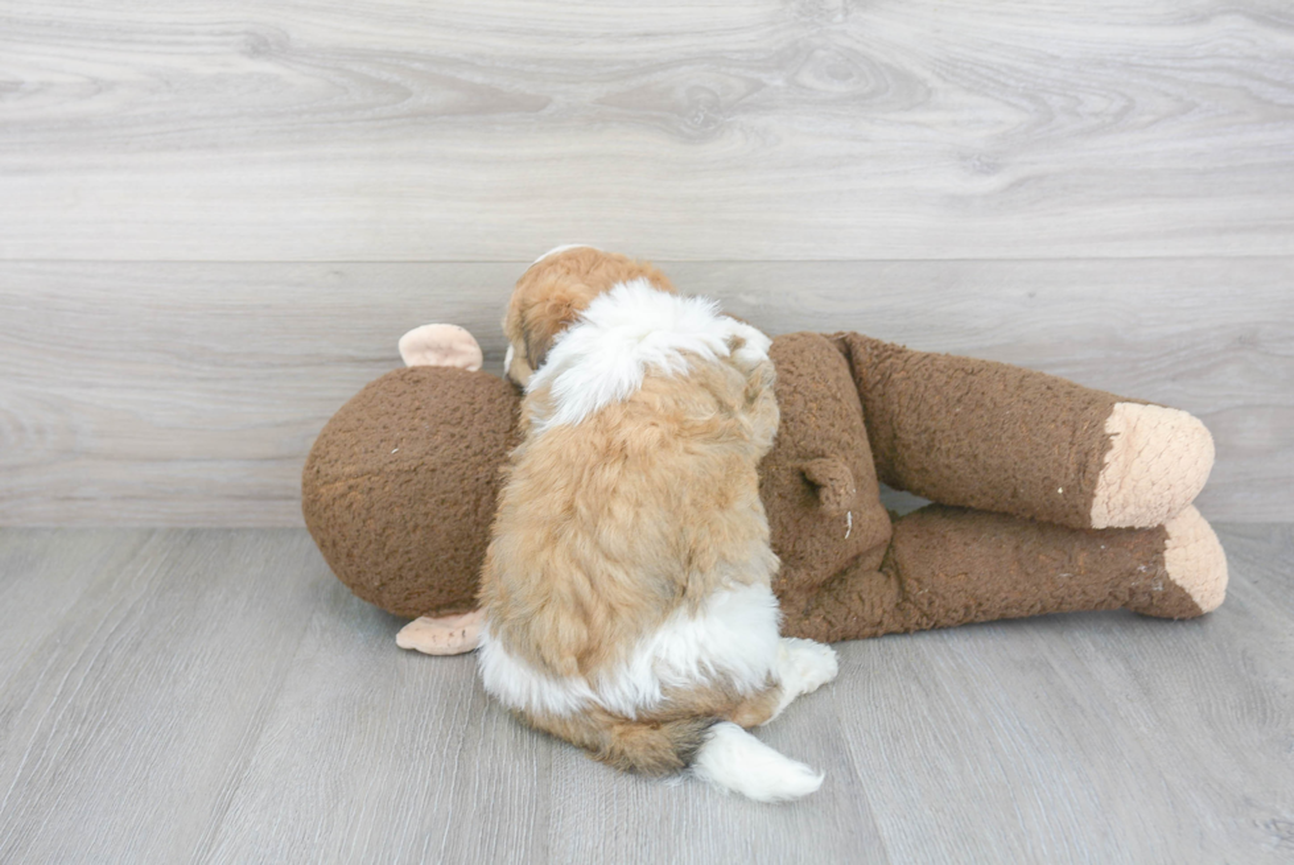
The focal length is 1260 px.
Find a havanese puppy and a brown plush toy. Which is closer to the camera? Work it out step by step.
Havanese puppy: pixel (642, 532), depth ≈ 59.7 cm
Brown plush toy: pixel (824, 470), depth ≈ 67.1 cm
Depths: 59.7 < 67.1
Closer to the camera: havanese puppy
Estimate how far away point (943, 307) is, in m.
0.790
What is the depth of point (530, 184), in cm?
76.2
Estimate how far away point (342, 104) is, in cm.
74.8
